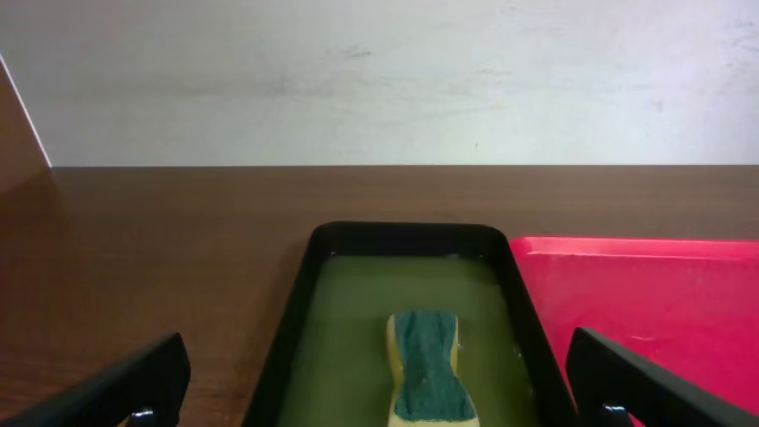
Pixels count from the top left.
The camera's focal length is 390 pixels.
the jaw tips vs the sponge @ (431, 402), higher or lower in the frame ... higher
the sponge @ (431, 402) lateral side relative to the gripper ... right
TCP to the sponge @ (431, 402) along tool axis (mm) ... 89
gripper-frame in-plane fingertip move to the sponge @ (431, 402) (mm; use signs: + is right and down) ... [31, 134]
